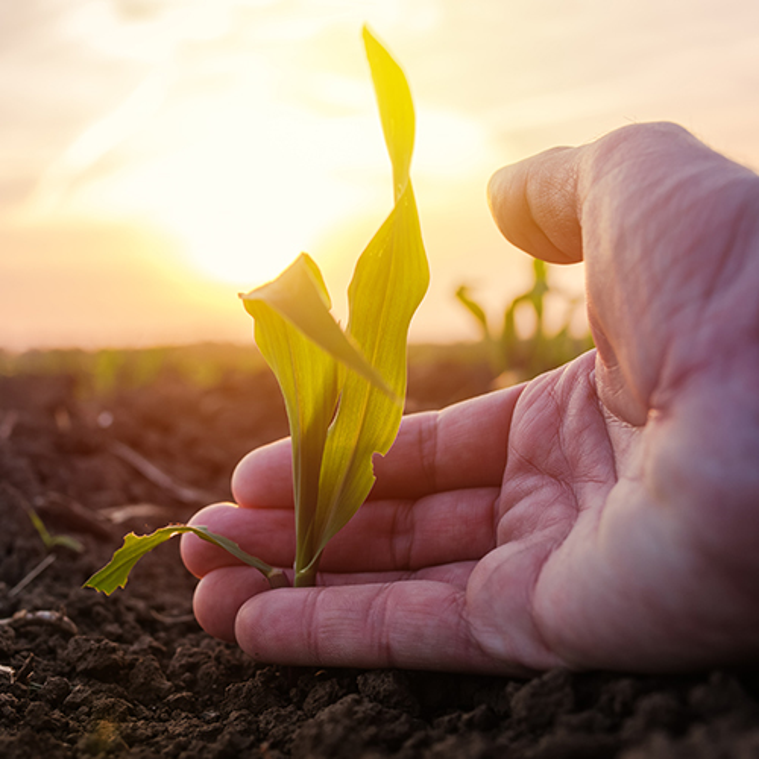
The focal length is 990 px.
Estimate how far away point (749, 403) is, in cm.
18.9
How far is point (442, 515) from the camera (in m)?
0.269
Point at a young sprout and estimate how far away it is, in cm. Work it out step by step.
Location: (333, 360)
Edges: (260, 570), (406, 82)
Apparent span = √((406 - 260)² + (570 - 82)²) = 509 px
Real span ≈ 12.5 cm
Depth = focal length · real span / apparent span = 990 · 12.5 / 509 = 24.3 cm
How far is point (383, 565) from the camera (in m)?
0.271
